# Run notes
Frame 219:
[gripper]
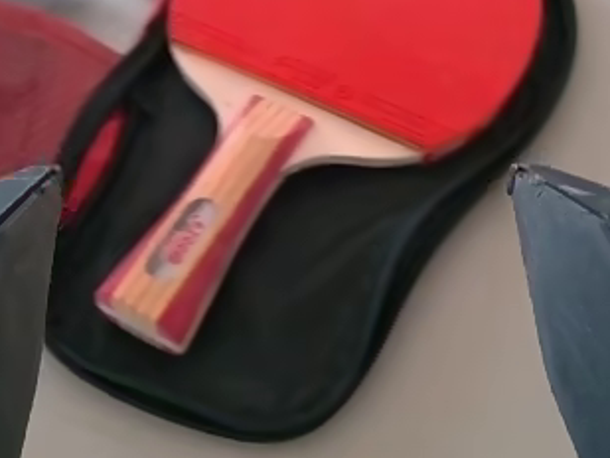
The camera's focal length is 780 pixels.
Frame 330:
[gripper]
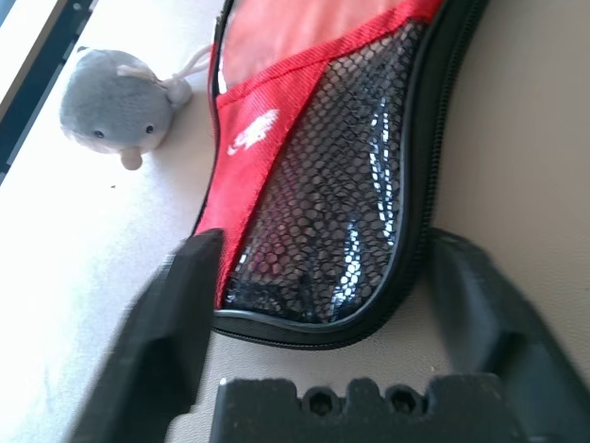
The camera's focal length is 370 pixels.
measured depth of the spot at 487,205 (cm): 13
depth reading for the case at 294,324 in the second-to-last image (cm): 26
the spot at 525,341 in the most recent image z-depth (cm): 8
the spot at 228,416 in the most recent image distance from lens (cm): 6
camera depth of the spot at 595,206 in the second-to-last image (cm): 10
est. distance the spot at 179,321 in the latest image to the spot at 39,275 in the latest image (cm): 34
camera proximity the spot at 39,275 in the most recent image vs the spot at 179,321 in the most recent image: spot at 179,321 in the most recent image
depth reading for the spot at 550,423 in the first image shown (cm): 25
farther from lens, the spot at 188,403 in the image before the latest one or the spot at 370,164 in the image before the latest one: spot at 370,164 in the image before the latest one
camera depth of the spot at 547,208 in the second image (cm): 12
